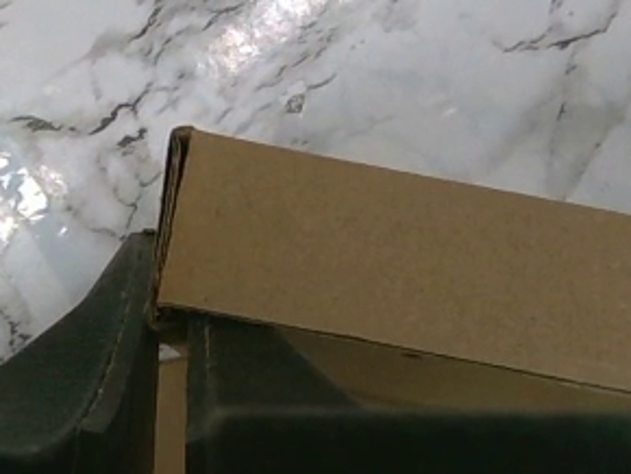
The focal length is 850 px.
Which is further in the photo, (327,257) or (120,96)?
(120,96)

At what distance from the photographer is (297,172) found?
10.8 cm

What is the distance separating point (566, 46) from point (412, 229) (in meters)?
0.115

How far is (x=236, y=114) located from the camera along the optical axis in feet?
0.620

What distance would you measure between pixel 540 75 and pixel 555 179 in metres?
0.024

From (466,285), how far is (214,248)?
0.031 meters

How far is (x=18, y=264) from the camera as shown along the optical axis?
0.181 m

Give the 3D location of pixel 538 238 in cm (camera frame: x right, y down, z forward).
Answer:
(2.7, 0.0, 10.9)

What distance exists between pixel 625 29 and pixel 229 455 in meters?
0.196

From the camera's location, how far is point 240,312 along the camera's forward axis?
4.06 inches

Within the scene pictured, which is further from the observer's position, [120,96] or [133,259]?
[120,96]

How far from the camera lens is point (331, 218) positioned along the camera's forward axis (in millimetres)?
107

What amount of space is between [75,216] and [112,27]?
0.043 m

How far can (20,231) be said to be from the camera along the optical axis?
181 millimetres

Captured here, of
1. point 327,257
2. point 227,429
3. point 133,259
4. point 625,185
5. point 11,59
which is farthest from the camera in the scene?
point 625,185

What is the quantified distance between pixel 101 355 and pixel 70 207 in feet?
0.323

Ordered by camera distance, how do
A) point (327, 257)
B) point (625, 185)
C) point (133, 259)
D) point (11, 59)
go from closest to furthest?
point (327, 257) < point (133, 259) < point (11, 59) < point (625, 185)

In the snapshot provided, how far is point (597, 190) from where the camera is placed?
205 millimetres

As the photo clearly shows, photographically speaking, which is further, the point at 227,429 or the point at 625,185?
the point at 625,185

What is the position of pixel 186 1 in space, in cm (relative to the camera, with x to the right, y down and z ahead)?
(-2.9, -5.3, 18.6)

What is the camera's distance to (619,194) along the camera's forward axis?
0.675 ft

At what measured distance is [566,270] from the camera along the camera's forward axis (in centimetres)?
10.8

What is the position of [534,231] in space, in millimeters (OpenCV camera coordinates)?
(26, -1, 109)
